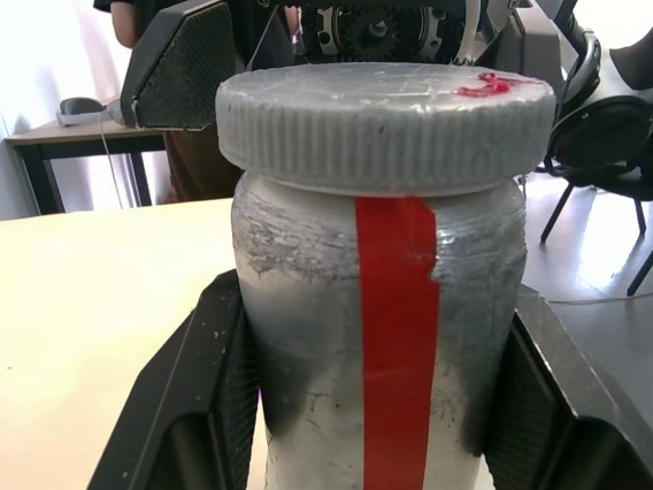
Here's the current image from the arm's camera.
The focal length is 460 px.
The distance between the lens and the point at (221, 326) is 69 millimeters.
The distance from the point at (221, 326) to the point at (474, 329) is 37 millimeters.
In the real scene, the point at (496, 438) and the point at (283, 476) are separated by 39 millimeters, point to point.
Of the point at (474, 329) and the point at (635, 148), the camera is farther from the point at (635, 148).
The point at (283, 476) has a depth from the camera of 83 millimeters.
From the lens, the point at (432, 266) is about 58 millimeters away.
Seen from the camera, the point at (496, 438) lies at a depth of 75 millimeters.
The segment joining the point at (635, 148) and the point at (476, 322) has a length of 308 millimeters.
